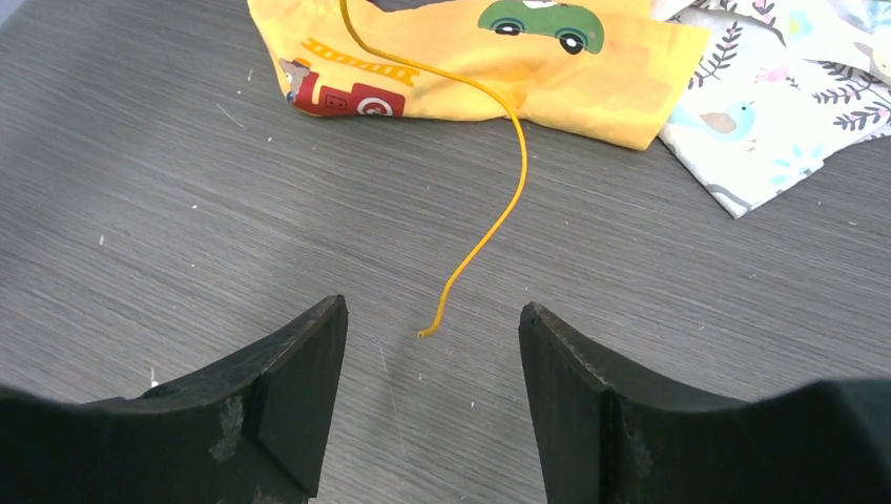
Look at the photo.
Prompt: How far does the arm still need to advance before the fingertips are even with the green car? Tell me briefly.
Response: Approximately 25.1 centimetres.

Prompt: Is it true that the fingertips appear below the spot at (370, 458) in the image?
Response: No.

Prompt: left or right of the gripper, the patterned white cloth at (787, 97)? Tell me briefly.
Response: Right, no doubt.

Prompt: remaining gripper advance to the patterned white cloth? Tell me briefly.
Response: 19.6 centimetres more.

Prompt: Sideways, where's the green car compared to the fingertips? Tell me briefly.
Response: 9.2 centimetres right to line up with the green car.

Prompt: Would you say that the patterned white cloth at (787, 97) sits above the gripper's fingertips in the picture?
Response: Yes.

